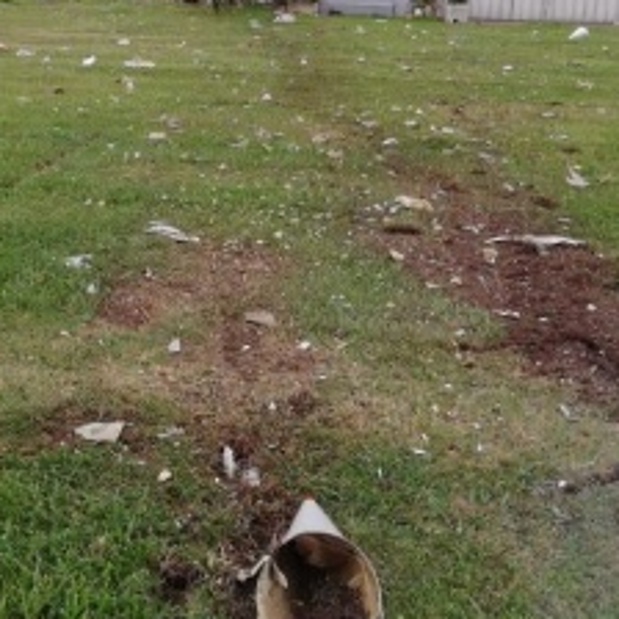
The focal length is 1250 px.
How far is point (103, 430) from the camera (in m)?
3.185
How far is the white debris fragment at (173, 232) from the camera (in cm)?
525.2
